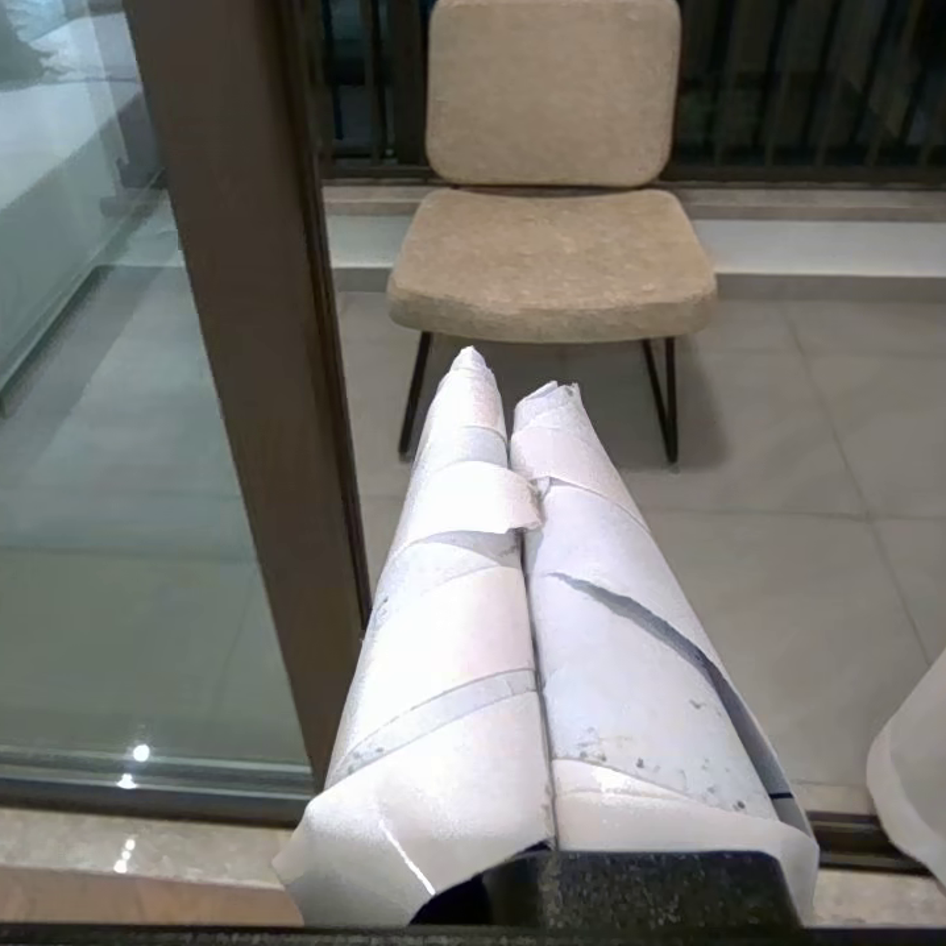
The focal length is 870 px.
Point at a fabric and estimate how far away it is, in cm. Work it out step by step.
Location: (551, 84)
Edges: (427, 92), (675, 92)
Size in the image = 675 − 427 = 248 px
Physical size ≈ 55.2 cm
Depth = focal length × physical size ÷ size in the image = 870 × 55.2 ÷ 248 = 193.6 cm
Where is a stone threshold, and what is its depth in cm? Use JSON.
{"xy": [352, 199], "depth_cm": 233.3}
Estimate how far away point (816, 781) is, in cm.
134.0
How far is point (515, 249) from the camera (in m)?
1.834
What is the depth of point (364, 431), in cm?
200.0
